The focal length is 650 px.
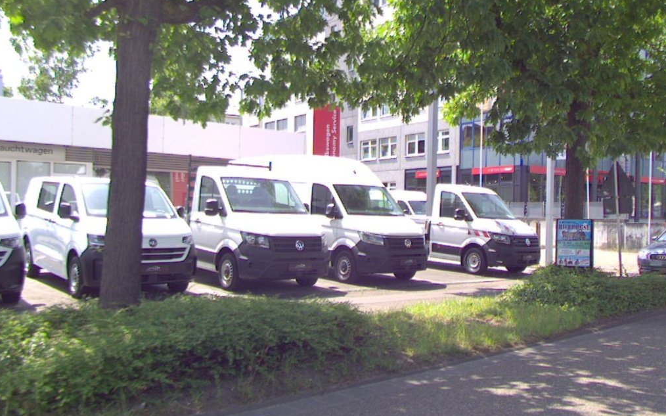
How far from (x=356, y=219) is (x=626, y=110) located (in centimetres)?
649

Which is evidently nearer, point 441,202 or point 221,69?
point 221,69

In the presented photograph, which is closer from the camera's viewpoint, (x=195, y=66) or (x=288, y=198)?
(x=195, y=66)

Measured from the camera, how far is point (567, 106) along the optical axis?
1216 centimetres

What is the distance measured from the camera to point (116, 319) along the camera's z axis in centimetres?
589

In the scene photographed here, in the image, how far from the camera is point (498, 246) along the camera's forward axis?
1646cm

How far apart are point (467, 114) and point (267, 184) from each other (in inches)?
228

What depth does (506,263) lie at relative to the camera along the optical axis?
54.2 ft

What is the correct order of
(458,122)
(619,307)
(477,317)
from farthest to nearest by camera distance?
(458,122), (619,307), (477,317)

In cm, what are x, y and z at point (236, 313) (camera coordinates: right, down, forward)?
(-92, 97, 618)

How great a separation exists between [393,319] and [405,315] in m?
0.47

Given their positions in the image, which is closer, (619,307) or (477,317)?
(477,317)

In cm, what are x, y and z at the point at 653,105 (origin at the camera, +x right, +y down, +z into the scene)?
(745, -229, 1523)

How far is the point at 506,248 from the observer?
54.0ft

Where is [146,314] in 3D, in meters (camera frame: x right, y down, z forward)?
(-1.74, 0.96, 6.09)

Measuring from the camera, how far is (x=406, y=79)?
33.9 ft

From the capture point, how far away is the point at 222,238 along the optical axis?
1230 centimetres

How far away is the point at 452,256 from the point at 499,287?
3638 millimetres

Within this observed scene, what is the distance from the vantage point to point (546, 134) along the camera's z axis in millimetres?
12024

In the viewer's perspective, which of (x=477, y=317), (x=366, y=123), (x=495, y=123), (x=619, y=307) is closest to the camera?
(x=477, y=317)

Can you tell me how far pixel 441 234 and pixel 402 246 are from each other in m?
4.19

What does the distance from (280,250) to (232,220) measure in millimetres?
1114

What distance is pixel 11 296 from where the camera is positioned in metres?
9.74
